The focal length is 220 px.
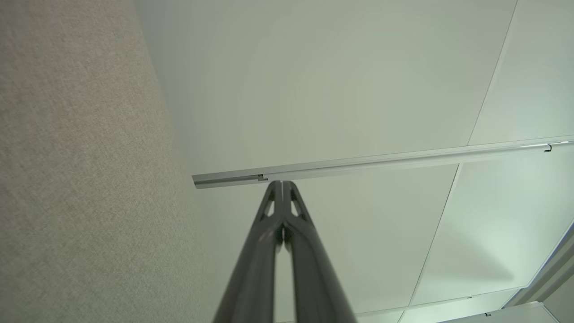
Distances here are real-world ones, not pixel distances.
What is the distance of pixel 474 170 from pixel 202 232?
108.3 centimetres

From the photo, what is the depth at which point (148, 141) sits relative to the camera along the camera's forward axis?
28.7cm

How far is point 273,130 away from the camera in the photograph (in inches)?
27.76

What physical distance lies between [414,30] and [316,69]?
0.282 m

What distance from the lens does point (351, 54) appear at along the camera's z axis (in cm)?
60.1

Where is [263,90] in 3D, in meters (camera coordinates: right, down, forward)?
(-0.067, -0.232, 0.633)

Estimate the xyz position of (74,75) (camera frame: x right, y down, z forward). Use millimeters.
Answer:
(-182, -82, 179)

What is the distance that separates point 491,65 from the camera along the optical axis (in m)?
0.649

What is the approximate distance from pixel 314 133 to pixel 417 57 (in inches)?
14.35

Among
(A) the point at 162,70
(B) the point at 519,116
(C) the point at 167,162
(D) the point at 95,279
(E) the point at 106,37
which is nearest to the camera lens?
(D) the point at 95,279

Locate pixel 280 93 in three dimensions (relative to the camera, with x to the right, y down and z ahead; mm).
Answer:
(-18, -225, 643)

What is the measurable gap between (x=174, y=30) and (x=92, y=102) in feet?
1.476

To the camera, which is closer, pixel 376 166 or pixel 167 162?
pixel 167 162

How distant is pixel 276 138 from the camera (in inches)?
28.36

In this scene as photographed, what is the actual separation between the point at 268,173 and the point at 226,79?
0.336 metres

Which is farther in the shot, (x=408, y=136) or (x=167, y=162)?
(x=408, y=136)

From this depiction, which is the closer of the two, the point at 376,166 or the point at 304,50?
the point at 304,50

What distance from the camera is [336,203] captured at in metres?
0.920

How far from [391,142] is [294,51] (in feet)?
1.475

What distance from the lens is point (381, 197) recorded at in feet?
3.073

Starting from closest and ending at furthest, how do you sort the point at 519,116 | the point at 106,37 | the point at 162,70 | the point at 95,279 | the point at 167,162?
1. the point at 95,279
2. the point at 106,37
3. the point at 167,162
4. the point at 162,70
5. the point at 519,116

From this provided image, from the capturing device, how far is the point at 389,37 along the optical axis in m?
0.586

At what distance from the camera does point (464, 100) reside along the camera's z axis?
70.5cm
